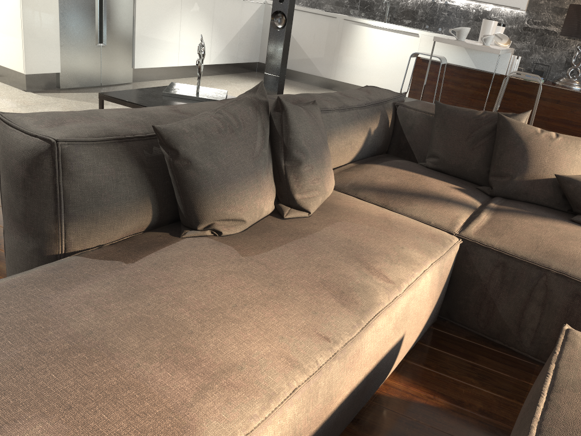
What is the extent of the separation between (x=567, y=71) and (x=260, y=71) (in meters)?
4.21

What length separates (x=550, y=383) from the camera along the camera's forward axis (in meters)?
1.11

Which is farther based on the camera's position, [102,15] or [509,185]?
[102,15]

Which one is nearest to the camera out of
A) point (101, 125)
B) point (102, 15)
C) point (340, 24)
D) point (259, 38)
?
point (101, 125)

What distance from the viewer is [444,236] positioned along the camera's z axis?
1.79 metres

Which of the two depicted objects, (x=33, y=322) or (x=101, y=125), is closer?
(x=33, y=322)

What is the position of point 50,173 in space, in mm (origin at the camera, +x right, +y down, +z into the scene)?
(-584, -110, 1308)

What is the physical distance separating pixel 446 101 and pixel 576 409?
591 cm

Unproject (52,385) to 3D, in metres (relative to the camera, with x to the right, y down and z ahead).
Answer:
(-0.40, 0.28, 0.91)

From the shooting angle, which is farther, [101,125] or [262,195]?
[262,195]

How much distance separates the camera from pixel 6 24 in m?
4.22

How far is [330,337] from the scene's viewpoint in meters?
1.15

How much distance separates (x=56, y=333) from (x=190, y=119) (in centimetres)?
67

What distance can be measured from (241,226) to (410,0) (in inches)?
253

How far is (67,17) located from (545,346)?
4435mm

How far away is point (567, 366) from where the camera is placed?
1158 mm

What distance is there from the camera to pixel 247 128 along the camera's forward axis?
154 cm

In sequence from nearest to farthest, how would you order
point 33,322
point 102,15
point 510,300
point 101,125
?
point 33,322 < point 101,125 < point 510,300 < point 102,15

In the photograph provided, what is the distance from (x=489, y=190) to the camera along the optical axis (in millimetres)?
2212

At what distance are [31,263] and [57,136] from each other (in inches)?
14.6

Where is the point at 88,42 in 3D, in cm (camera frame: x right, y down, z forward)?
(-178, -156, 469)

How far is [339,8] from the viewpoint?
7.33 metres

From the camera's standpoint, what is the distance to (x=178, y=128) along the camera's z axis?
53.5 inches
